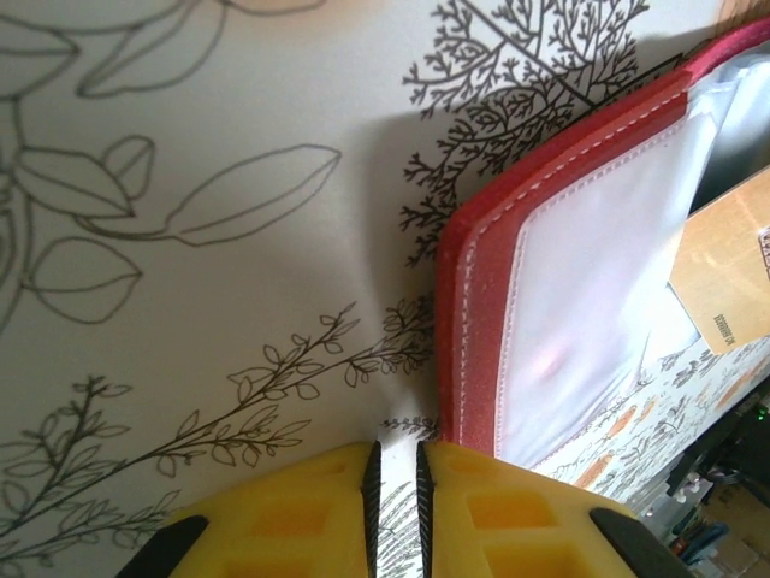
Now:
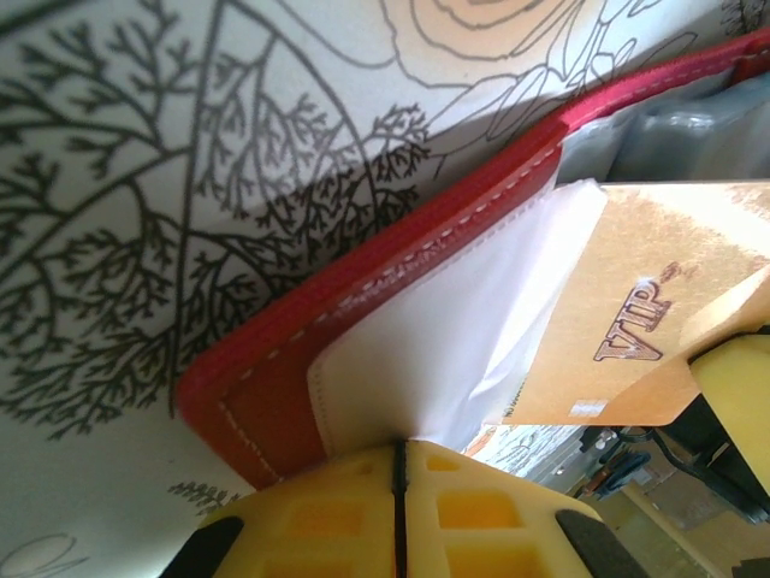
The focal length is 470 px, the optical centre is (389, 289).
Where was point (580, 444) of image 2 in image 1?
[667, 487]
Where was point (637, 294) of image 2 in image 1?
out of view
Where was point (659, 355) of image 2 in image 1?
out of view
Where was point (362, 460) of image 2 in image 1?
on the gripper
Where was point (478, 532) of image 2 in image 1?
on the gripper
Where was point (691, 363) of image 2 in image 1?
out of view
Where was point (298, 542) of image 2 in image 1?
on the gripper
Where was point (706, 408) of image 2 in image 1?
out of view
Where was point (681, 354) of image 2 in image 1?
out of view
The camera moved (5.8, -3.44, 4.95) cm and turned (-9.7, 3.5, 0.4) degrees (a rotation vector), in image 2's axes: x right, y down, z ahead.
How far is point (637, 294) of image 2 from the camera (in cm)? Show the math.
Match in image 1: out of view, so can't triangulate
Depth: about 9.0 cm
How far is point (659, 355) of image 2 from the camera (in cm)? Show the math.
Match in image 1: out of view, so can't triangulate
Depth: about 10.8 cm
